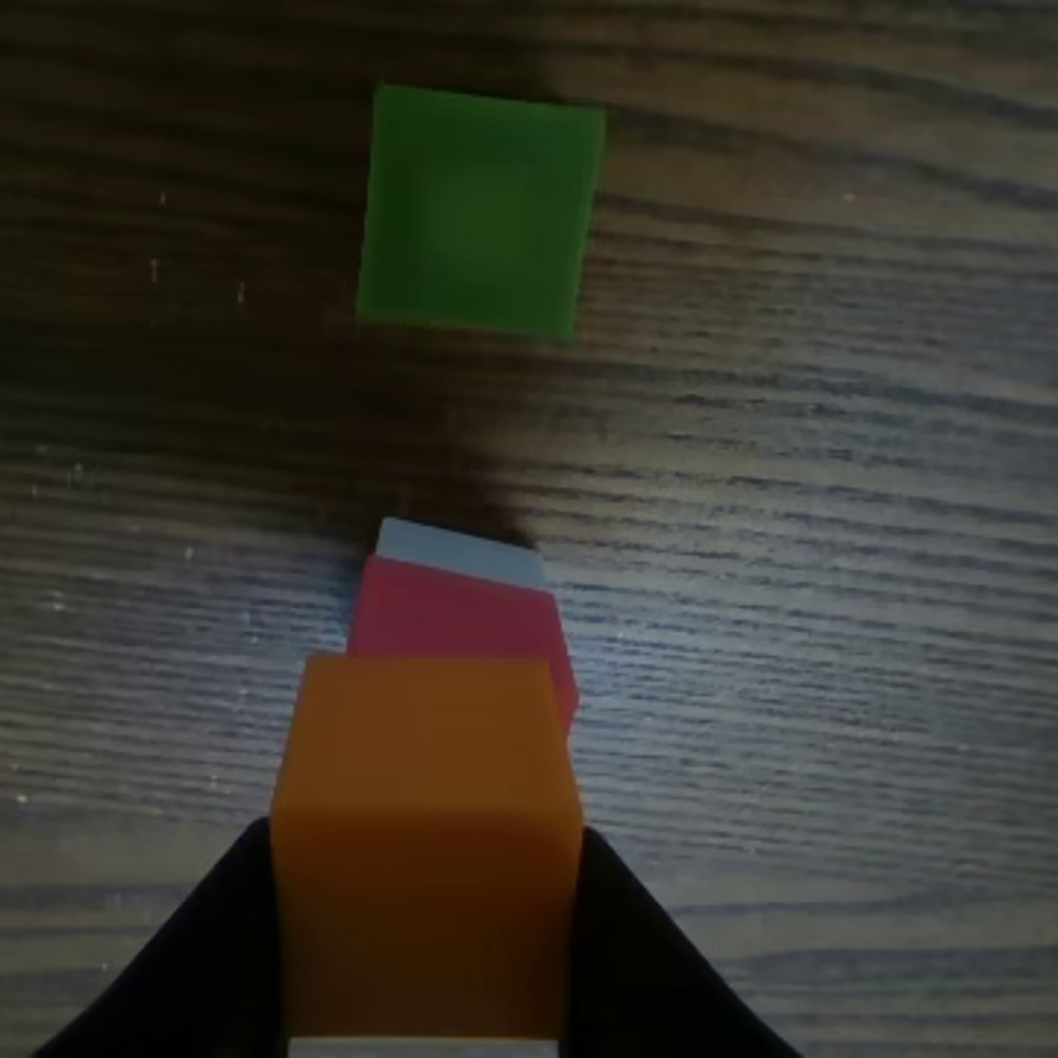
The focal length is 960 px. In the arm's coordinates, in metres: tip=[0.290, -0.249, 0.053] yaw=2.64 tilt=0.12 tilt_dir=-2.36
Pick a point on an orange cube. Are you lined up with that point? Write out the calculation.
Orange cube: at (424, 839)
Spot straight below the gripper: (413, 883)
Gap right in the picture ~ 0.002 m
Gap up in the picture ~ 0.013 m
Picture right, in the arm's axes = (cos(yaw), sin(yaw)) = (cos(2.64), sin(2.64)) = (-0.877, 0.481)
Picture up, in the arm's axes = (-sin(yaw), cos(yaw)) = (-0.481, -0.877)
Move = gap right * picture right + gap up * picture up = 0.002 * (-0.877, 0.481) + 0.013 * (-0.481, -0.877) = (-0.008, -0.010) m
Goal = tip + move = (0.290, -0.249) + (-0.008, -0.010) = (0.282, -0.259) m
Length of the move = sqrt((-0.008)**2 + (-0.010)**2) = 0.013 m
Lined up (within 0.02 m)? 0.013 < 0.02, so yes
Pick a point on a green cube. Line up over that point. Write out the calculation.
Green cube: at (483, 207)
Spot straight below the gripper: (413, 883)
Gap right in the picture ~ 0.007 m
Gap up in the picture ~ 0.063 m
Picture right, in the arm's axes = (cos(yaw), sin(yaw)) = (cos(2.64), sin(2.64)) = (-0.877, 0.481)
Picture up, in the arm's axes = (-sin(yaw), cos(yaw)) = (-0.481, -0.877)
Move = gap right * picture right + gap up * picture up = 0.007 * (-0.877, 0.481) + 0.063 * (-0.481, -0.877) = (-0.036, -0.052) m
Goal = tip + move = (0.290, -0.249) + (-0.036, -0.052) = (0.254, -0.301) m
Length of the move = sqrt((-0.036)**2 + (-0.052)**2) = 0.063 m
Lined up before the move (within 0.02 m)? 0.063 >= 0.02, so no
